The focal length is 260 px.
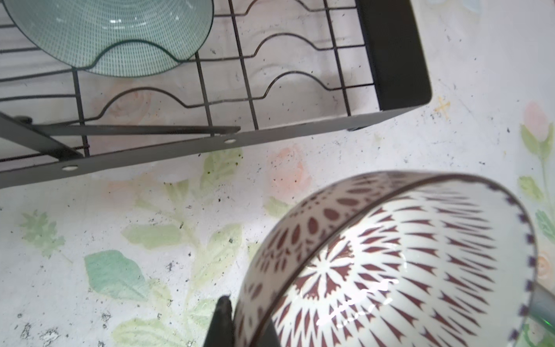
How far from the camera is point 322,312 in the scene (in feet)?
0.448

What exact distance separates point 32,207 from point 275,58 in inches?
8.99

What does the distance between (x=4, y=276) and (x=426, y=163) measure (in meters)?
0.384

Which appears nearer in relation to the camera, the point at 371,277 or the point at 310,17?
the point at 371,277

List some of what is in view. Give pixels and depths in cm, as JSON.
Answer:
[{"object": "white glazed round bowl", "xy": [395, 281], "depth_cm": 13.9}]

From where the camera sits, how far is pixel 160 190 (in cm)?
20.5

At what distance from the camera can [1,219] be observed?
164 millimetres

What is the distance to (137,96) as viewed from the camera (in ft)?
0.654

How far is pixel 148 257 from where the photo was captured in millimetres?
198

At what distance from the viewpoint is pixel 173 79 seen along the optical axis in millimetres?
211

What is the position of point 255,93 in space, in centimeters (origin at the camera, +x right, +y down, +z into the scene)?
(-2.1, -6.8, 23.6)

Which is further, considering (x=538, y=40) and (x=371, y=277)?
(x=538, y=40)

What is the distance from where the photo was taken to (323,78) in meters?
0.262

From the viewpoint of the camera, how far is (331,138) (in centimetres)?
26.4

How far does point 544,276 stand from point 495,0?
31.4cm

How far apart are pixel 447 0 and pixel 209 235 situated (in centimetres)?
37.4

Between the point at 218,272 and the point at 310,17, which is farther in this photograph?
the point at 310,17

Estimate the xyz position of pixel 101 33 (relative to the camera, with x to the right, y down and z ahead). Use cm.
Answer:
(-12.7, -9.4, 17.0)
